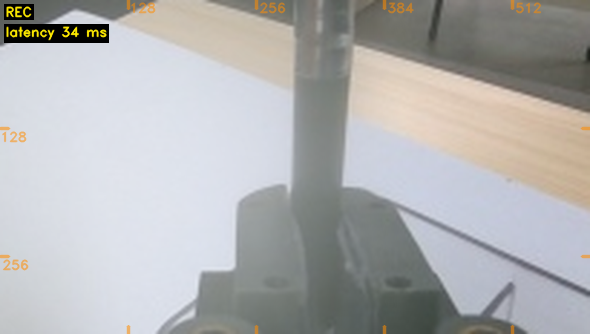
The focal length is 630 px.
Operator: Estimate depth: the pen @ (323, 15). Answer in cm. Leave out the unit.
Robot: 9.2
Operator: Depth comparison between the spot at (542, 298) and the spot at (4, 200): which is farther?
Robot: spot at (4, 200)
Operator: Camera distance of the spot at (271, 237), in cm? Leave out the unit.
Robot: 9.3
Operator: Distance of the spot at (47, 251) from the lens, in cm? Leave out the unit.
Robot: 28.6
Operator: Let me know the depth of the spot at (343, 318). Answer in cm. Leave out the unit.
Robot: 9.2
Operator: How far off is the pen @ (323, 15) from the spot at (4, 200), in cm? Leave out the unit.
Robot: 28.1
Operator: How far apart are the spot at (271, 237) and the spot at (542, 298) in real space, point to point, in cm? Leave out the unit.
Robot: 17.6
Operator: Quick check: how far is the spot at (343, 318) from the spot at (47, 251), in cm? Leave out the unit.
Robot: 23.1
